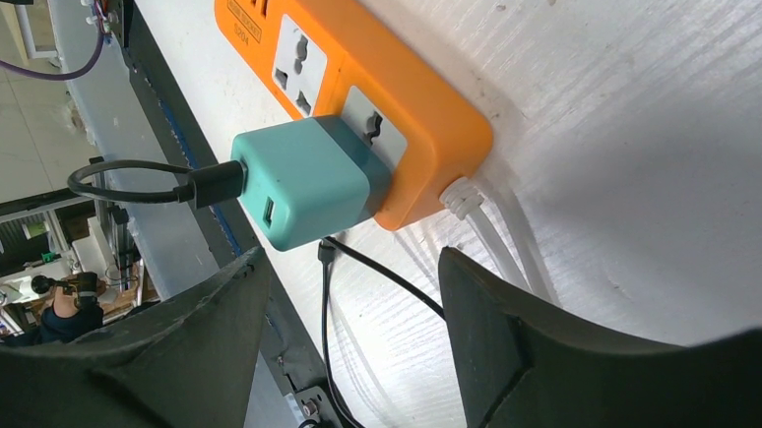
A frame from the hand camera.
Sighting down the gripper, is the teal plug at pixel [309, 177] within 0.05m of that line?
Yes.
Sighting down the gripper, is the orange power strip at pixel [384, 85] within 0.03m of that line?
No.
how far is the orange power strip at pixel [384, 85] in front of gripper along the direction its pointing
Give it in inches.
~1.7in.
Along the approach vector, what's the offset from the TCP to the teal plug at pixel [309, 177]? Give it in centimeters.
~1.4cm.
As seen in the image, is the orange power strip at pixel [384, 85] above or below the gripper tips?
Above.
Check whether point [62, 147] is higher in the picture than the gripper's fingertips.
Yes.
